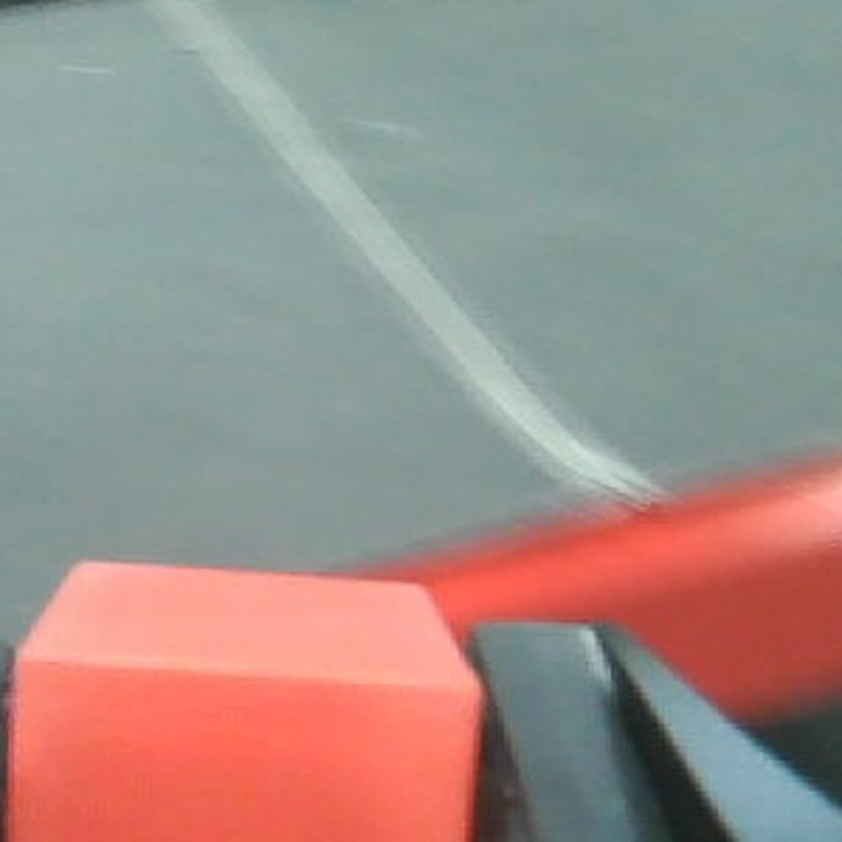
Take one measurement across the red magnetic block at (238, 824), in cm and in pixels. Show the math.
Actual size ≈ 3.1 cm
Opposite edges: (10, 811), (468, 838)
Apparent size = √((468 - 10)² + (838 - 811)²) = 459 px
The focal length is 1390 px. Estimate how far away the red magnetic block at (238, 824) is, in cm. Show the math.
Depth = focal length × actual size / apparent size = 1390 × 3.1 / 459 = 9.4 cm
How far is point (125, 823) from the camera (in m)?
0.09
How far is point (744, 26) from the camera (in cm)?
111.5
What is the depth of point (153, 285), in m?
0.81
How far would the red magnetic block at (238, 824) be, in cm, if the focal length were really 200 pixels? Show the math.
Depth = focal length × actual size / apparent size = 200 × 3.1 / 459 = 1.4 cm
